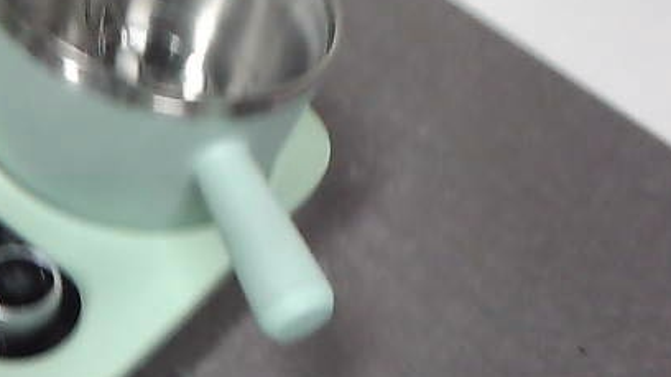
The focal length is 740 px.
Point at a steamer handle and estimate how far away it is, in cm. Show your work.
Pixel: (263, 241)
Endpoints: (213, 141), (309, 334)
Span in the image = sqrt((309 - 213)^2 + (334 - 141)^2) = 216 px
True span ≈ 8.8 cm
Depth = focal length * true span / span in the image = 740 * 8.8 / 216 = 30.1 cm
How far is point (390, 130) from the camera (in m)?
0.55
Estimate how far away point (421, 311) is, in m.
0.45
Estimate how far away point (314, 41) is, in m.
0.34
